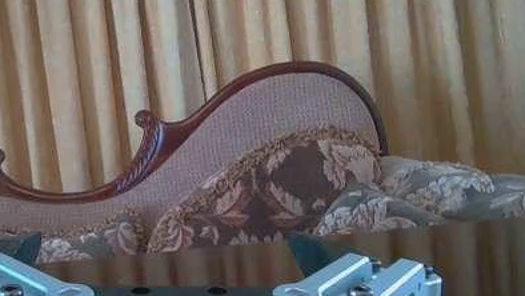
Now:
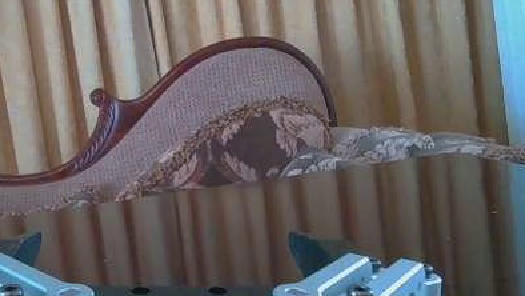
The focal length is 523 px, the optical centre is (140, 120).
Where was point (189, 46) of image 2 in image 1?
[236, 67]
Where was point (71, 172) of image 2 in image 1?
[113, 193]
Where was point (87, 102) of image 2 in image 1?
[131, 123]
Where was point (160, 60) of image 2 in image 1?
[206, 82]
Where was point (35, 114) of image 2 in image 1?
[80, 130]
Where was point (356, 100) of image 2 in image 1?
[409, 126]
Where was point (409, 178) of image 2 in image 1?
[467, 248]
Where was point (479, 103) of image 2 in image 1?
out of view
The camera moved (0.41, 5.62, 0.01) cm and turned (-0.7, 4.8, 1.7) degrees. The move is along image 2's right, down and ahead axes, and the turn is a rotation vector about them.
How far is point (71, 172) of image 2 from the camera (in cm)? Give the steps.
Same point in image 1: (113, 193)
Lens distortion: small
With the camera's turn undone = (113, 193) rotated by (0.7, -4.8, -1.7) degrees = (71, 188)
Parallax in y = 188 − 172 = 16 px
Pixels from centre = 188 − 120 = 68 px
Depth = (focal length × move down − pixels from centre × move ahead) ÷ parallax = (523 × 5.62 − 68 × 0.01) ÷ 16 = (2939.26 − 0.68) ÷ 16 = 2938.58 ÷ 16 = 183.7 cm
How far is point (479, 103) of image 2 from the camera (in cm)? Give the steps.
Same point in image 1: out of view, so can't triangulate
Estimated depth ≈ 234.5 cm
